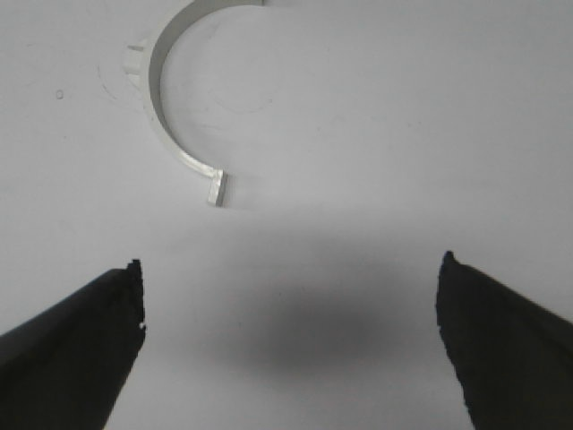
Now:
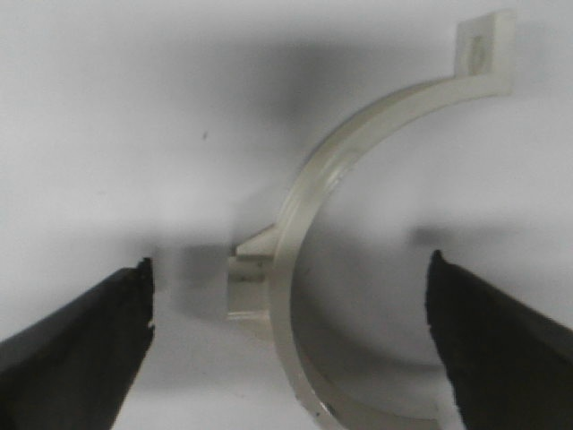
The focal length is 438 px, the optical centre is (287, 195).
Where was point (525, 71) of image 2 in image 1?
out of view
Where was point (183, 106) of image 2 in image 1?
out of view
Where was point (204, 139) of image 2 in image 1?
out of view
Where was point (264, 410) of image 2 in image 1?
out of view
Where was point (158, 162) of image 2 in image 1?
out of view
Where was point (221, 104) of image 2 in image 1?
out of view
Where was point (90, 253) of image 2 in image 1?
out of view
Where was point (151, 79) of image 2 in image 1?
out of view
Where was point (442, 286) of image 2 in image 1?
on the gripper
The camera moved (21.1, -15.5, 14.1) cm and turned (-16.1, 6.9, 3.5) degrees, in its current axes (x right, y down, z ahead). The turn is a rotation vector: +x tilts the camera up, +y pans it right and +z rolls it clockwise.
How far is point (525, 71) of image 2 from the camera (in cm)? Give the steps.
Same point in image 1: out of view, so can't triangulate
Depth by eye ~ 13.0 cm
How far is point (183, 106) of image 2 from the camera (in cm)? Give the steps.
Same point in image 1: out of view, so can't triangulate
Depth by eye ~ 12.2 cm
